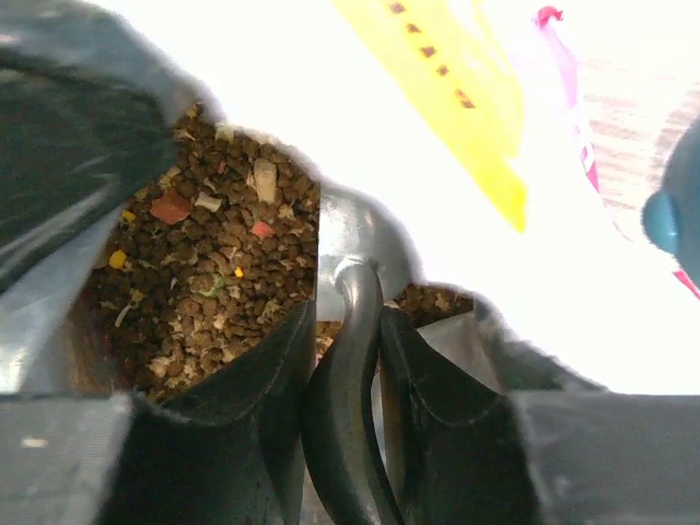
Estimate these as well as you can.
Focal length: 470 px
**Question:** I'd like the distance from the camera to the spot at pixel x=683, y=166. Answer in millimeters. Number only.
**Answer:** 262

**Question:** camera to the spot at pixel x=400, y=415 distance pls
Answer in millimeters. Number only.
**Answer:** 87

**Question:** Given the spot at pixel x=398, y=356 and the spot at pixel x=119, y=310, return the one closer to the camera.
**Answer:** spot at pixel x=398, y=356

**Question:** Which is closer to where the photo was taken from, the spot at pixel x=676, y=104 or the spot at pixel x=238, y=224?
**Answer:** spot at pixel x=238, y=224

